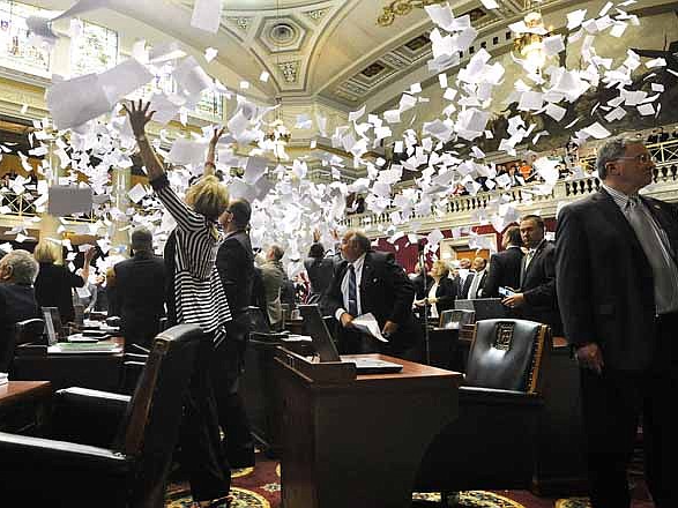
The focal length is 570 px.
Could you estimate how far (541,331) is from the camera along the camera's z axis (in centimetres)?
224

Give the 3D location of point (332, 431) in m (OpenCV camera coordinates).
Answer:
(-0.02, 0.54, 1.75)

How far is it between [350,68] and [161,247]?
1137 centimetres

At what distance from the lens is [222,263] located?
307 centimetres

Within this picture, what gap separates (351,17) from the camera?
47.7 ft

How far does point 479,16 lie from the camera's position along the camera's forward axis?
1456cm

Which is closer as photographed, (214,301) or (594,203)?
(594,203)

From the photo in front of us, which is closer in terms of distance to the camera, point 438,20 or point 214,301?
point 214,301

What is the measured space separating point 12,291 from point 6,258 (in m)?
0.28

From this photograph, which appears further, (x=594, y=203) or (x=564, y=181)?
(x=564, y=181)

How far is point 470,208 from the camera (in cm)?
1500

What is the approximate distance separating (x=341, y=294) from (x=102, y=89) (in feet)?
7.76

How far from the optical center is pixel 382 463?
179 cm

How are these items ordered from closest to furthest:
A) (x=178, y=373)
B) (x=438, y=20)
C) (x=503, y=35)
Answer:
(x=178, y=373) < (x=438, y=20) < (x=503, y=35)

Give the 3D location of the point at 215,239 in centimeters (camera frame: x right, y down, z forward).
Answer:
(-57, -7, 261)

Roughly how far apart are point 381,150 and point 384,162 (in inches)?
33.7

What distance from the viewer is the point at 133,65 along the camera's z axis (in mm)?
2035

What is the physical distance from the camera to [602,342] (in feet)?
6.53

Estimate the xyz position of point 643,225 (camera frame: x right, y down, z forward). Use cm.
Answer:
(112, -10, 210)

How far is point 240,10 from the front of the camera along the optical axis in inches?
562

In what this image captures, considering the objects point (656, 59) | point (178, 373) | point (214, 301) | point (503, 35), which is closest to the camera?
point (178, 373)

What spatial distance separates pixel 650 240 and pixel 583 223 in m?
0.24

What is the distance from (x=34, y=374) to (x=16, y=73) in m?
11.7
